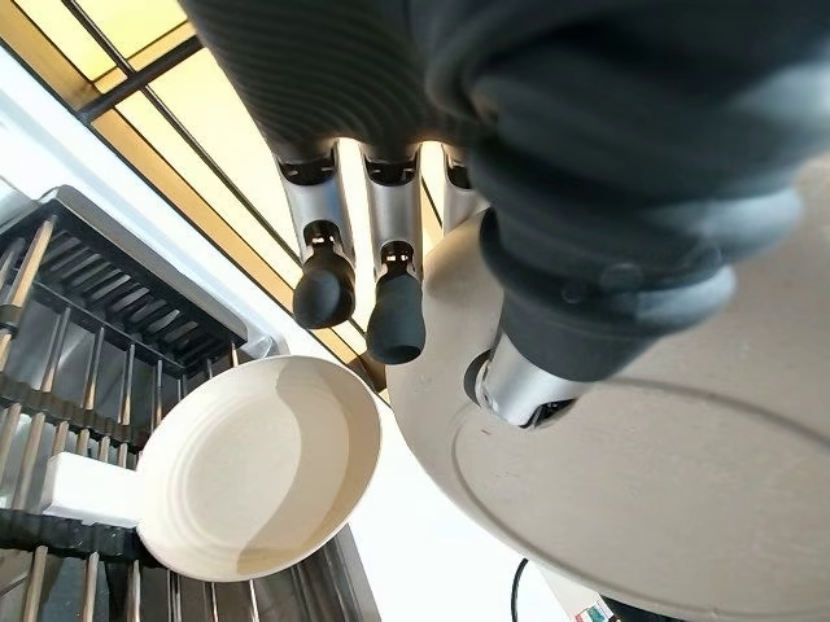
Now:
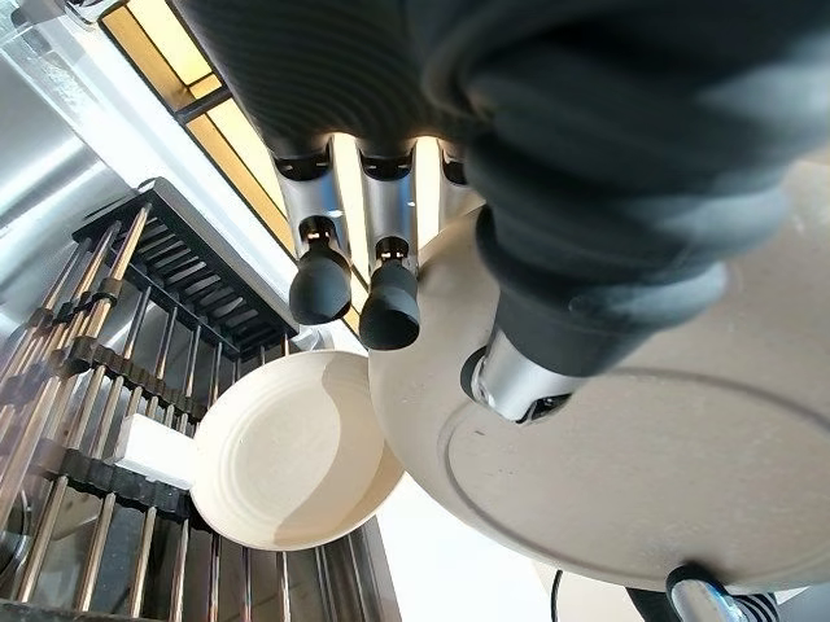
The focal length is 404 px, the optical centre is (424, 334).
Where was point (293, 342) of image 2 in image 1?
[243, 351]
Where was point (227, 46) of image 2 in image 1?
on the gripper
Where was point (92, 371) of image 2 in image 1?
[6, 410]
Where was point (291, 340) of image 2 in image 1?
[239, 349]
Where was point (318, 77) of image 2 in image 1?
on the gripper
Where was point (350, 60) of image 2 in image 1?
on the gripper
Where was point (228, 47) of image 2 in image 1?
on the gripper
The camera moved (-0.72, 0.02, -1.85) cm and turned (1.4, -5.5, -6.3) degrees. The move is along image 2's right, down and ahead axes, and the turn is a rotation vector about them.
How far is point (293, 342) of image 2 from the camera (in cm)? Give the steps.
In image 1: (243, 351)
Lens distortion: small
Corrected for the turn = (243, 351) rotated by (-1.4, 5.5, 6.3) degrees = (286, 343)
Parallax in x = 286 - 293 = -7 px, too small to triangulate
Estimated depth ~ 71.5 cm
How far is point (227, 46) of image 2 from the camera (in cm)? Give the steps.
In image 1: it moves with the camera, so can't triangulate
Estimated depth ~ 6.2 cm
